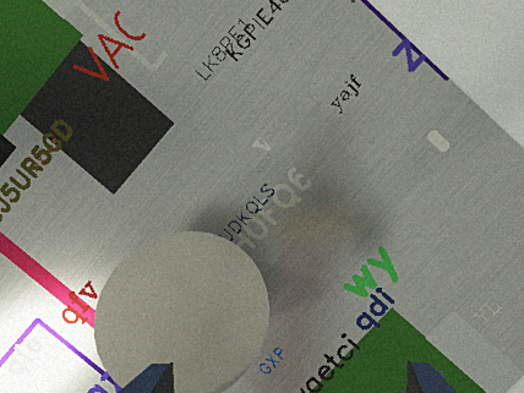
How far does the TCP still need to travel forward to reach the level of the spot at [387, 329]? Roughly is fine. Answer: 3 in
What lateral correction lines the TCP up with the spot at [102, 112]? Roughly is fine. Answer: 4 in left
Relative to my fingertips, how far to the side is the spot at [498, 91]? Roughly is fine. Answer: 4 in right
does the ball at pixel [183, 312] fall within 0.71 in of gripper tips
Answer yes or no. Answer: no
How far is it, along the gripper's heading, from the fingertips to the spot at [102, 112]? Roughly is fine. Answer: 3 in
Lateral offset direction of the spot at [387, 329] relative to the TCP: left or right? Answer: right
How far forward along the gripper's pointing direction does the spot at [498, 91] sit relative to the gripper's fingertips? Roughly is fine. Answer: 3 in
